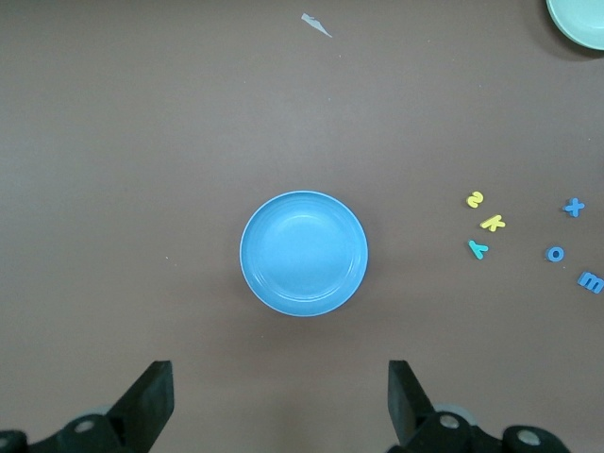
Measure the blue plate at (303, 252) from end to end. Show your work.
Physical size: about 19.7 cm
Edge pixels: (240, 253), (367, 253)
Size in pixels = 367 - 240 = 127 px
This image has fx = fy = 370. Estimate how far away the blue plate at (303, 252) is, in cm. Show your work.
Distance from the camera = focal length * physical size / size in pixels = 370 * 19.7 / 127 = 57.4 cm
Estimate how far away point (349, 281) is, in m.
0.575
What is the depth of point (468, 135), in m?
0.565
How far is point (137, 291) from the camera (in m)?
0.600
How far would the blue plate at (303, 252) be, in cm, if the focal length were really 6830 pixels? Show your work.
Distance from the camera = focal length * physical size / size in pixels = 6830 * 19.7 / 127 = 1059.5 cm
